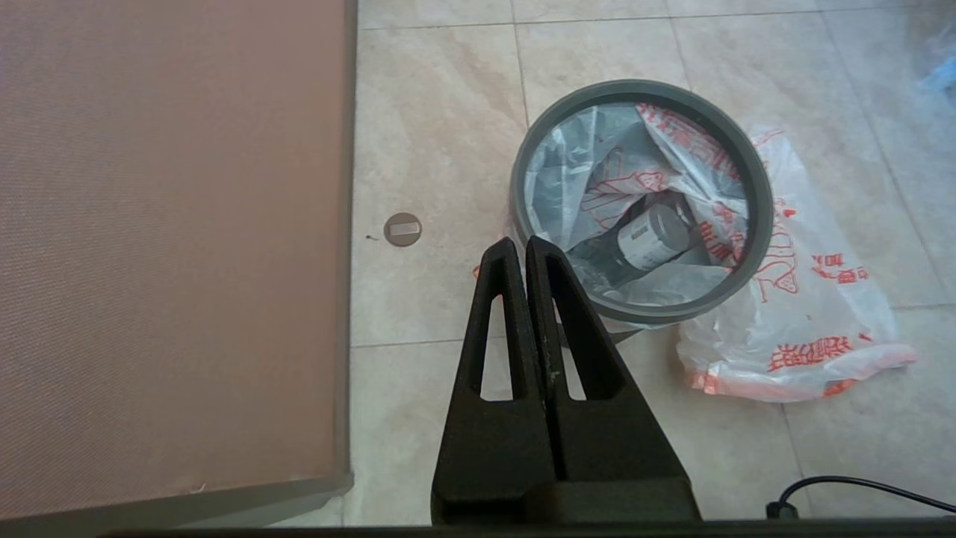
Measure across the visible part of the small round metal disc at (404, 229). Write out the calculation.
True size ≈ 5.9 cm
Endpoints: (383, 229), (421, 229)
Size in pixels = 421 − 383 = 38 px
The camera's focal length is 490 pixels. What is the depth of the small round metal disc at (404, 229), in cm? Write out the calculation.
Distance = focal length × true size ÷ size in pixels = 490 × 5.9 ÷ 38 = 76.1 cm
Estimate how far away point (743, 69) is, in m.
0.908
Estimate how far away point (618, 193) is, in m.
0.578
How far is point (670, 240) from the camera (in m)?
0.554
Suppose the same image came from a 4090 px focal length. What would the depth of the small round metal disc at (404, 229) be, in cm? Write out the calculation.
Distance = focal length × true size ÷ size in pixels = 4090 × 5.9 ÷ 38 = 635.0 cm
